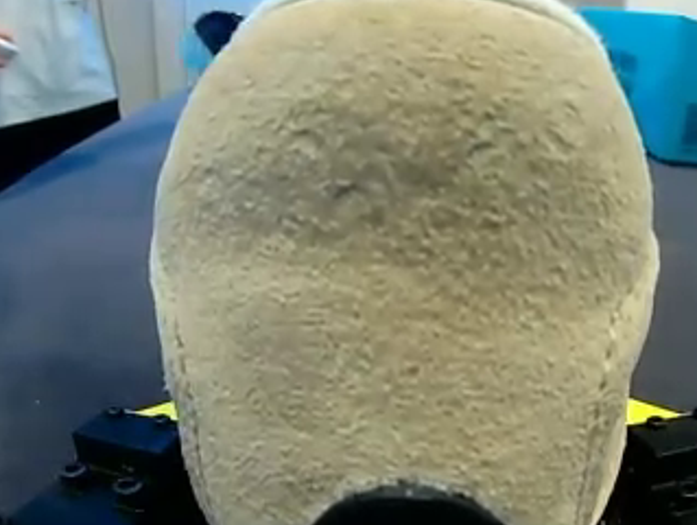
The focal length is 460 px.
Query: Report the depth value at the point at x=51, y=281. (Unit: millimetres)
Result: 224 mm.
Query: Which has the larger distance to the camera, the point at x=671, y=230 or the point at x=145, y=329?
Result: The point at x=671, y=230.
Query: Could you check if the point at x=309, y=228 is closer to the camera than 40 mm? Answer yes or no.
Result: No.
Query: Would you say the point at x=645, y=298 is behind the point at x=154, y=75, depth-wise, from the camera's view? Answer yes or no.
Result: No.
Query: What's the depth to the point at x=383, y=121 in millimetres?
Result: 51 mm.
